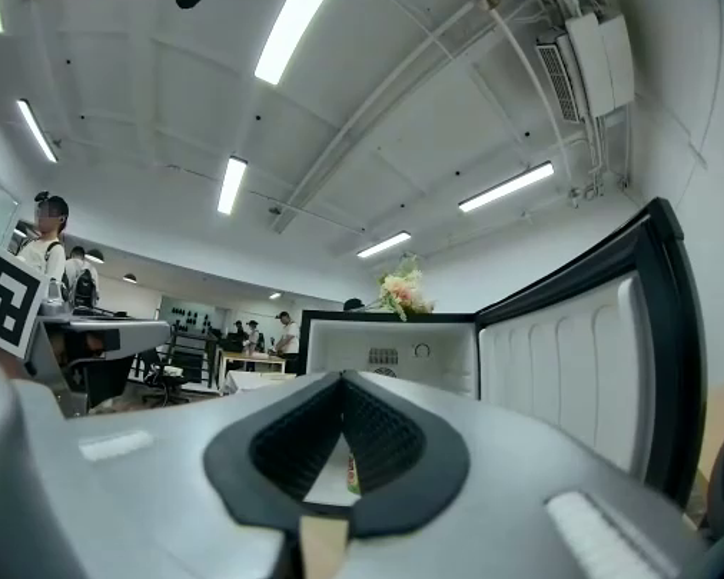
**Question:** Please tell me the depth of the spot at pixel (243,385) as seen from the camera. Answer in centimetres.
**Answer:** 151.3 centimetres.

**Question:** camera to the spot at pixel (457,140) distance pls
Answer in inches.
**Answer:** 89.1 inches.

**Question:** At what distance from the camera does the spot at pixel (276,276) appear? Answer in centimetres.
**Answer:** 419.7 centimetres.

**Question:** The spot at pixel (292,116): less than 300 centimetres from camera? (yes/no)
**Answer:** Yes.

